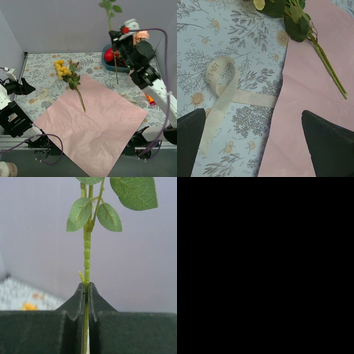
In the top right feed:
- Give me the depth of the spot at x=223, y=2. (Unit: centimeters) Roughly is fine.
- 33cm.
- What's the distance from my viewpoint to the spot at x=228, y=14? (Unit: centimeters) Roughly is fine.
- 33cm.
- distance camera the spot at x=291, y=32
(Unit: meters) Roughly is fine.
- 0.39m.
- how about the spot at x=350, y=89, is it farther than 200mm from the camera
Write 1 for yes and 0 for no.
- 1
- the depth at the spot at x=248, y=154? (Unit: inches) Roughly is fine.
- 12in.
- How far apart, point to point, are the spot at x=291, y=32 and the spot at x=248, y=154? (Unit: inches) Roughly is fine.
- 11in.
